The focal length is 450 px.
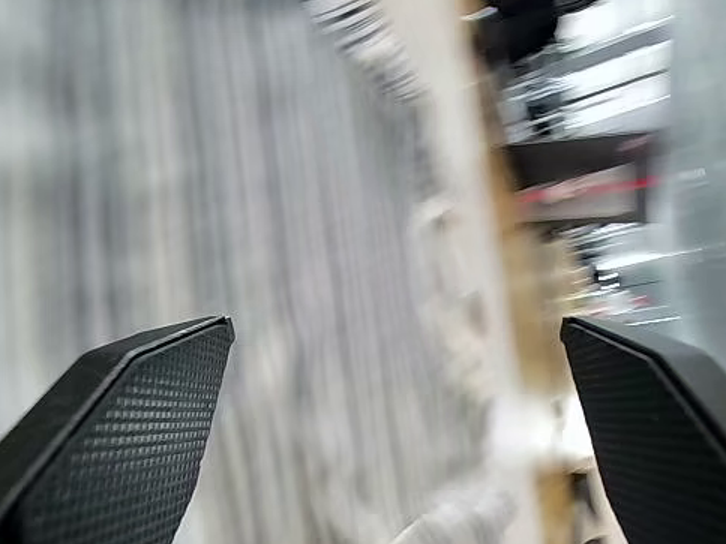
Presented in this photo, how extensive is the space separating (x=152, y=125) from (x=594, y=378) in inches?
6.13

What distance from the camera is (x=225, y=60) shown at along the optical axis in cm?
20.2

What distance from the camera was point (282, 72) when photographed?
23.5 cm

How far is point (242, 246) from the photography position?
0.183 metres

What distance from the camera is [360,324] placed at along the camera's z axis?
242mm

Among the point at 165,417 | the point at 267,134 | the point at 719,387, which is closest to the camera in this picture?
the point at 719,387

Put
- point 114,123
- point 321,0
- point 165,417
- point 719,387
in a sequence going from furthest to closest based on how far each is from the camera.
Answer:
point 321,0, point 114,123, point 165,417, point 719,387

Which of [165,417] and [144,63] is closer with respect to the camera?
[165,417]

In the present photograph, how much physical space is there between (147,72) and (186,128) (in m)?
0.020

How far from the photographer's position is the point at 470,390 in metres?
0.360

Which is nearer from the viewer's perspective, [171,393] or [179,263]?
[171,393]

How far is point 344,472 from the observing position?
19.9cm

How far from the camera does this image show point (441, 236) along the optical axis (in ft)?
1.263

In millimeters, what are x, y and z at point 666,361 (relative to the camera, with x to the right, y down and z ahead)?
(45, 13, 63)

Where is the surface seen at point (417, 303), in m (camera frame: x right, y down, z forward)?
(0.038, 0.022, 0.315)

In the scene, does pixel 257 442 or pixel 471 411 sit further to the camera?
pixel 471 411

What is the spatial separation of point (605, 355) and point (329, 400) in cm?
14.5

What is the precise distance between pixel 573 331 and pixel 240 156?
15.1 centimetres

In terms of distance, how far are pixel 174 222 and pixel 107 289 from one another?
35 mm

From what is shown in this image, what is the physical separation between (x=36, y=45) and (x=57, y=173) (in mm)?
36

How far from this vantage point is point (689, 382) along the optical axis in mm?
59

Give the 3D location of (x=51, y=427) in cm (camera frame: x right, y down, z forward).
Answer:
(-3.9, 2.0, 5.9)

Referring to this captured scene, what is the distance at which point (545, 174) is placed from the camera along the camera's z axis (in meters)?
0.812
